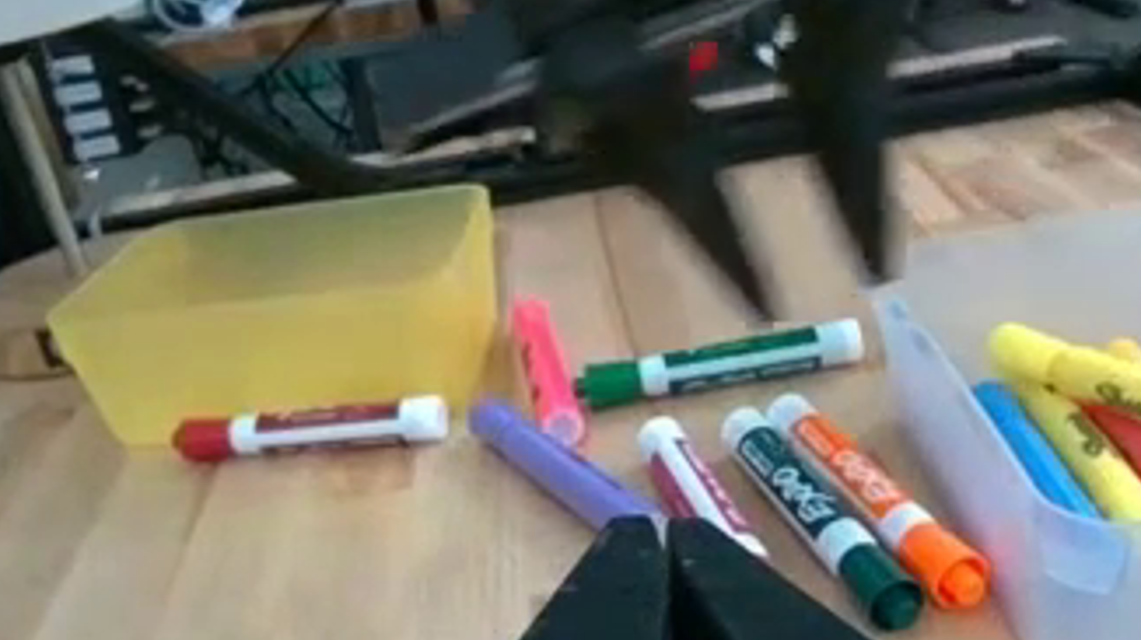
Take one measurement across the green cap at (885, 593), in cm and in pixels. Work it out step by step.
True span ≈ 2.7 cm
Opposite edges: (846, 553), (912, 620)
Span in pixels = √((912 − 846)² + (620 − 553)²) = 94 px
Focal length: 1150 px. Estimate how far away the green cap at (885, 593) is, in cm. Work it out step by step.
Distance = focal length × true span / span in pixels = 1150 × 2.7 / 94 = 33.0 cm
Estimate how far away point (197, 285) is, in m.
0.578
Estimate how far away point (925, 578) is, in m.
0.333
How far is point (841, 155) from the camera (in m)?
0.301
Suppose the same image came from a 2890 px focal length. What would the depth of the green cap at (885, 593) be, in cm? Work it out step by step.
Distance = focal length × true span / span in pixels = 2890 × 2.7 / 94 = 83.0 cm
